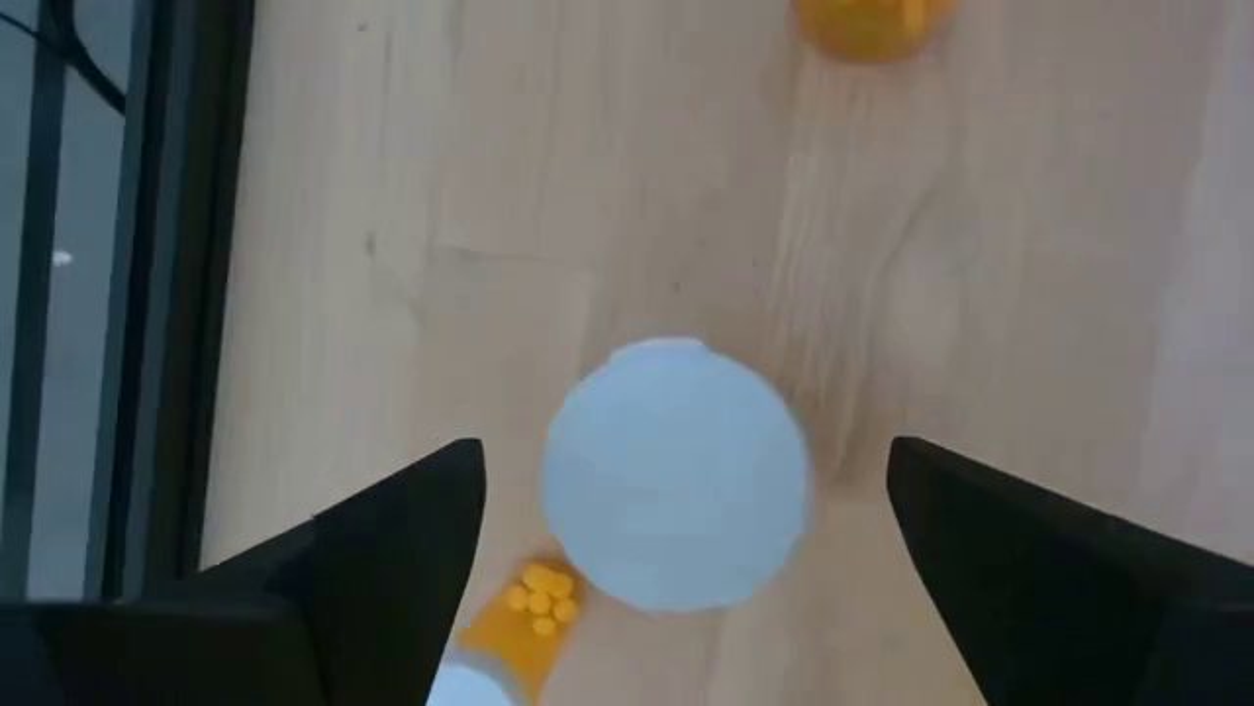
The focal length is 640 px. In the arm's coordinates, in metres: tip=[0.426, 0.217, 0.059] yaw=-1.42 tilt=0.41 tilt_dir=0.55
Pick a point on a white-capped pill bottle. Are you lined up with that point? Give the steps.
White-capped pill bottle: at (676, 499)
Going straight down, the gripper lands at: (691, 470)
Offset right in the picture ≈ -0.001 m
Offset up in the picture ≈ -0.003 m
Picture right, in the arm's axes = (cos(yaw), sin(yaw)) = (cos(-1.42), sin(-1.42)) = (0.150, -0.989)
Picture up, in the arm's axes = (-sin(yaw), cos(yaw)) = (0.989, 0.150)
Move = offset right · picture right + offset up · picture up = -0.001 · (0.150, -0.989) + (-0.003) · (0.989, 0.150) = (-0.003, 0.001) m
New position = tip + move = (0.426, 0.217) + (-0.003, 0.001) = (0.423, 0.218) m
Length of the move = √((-0.003)² + 0.001²) = 0.003 m
Lined up (within 0.02 m)? 0.003 < 0.02, so yes
